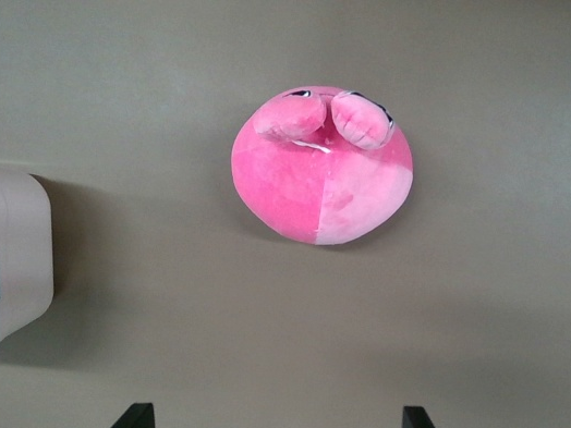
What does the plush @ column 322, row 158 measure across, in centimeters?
About 16.3 cm, judging by the image.
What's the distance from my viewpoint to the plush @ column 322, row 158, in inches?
The depth is 14.8 in.
